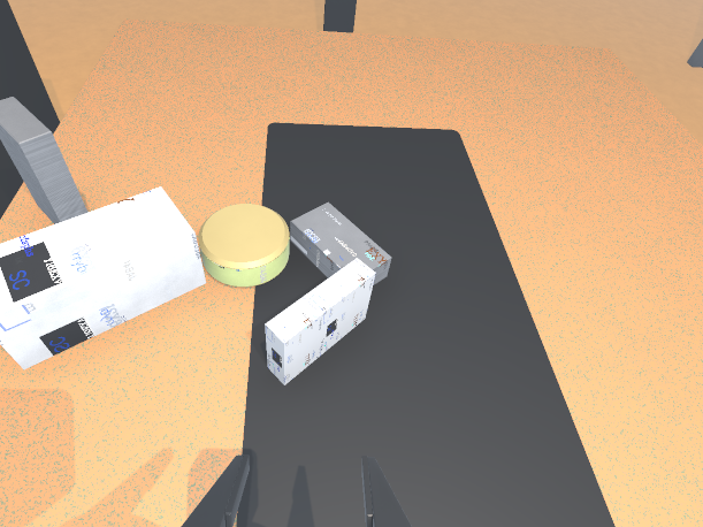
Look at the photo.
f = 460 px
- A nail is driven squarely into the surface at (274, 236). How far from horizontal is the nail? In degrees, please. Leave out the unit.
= 90
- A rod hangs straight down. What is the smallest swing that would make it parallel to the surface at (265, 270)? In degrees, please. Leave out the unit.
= 1
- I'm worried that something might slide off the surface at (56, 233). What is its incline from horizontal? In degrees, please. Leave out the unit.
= 0
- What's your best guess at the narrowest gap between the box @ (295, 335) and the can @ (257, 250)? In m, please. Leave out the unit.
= 0.07
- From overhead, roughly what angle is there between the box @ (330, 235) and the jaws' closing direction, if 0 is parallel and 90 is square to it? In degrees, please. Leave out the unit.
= 49
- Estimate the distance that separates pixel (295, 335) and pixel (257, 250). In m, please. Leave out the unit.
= 0.12
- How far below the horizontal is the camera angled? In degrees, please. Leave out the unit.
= 49
